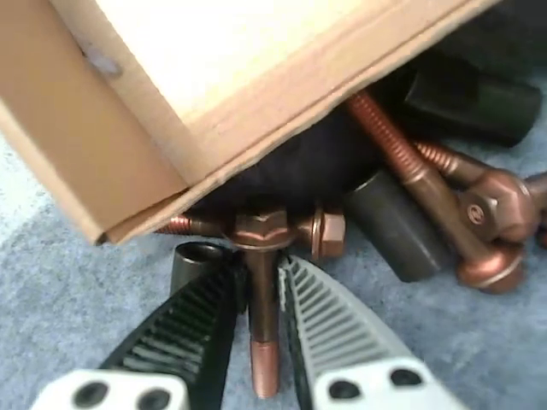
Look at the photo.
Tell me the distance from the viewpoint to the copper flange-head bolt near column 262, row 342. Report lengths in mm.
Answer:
Looks like 129 millimetres.
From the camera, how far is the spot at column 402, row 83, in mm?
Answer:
I'd estimate 117 millimetres.
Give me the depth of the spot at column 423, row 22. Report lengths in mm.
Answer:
About 119 millimetres.
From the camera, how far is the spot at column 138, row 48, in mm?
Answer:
I'd estimate 130 millimetres.
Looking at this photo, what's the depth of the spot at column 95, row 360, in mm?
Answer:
151 millimetres from the camera.
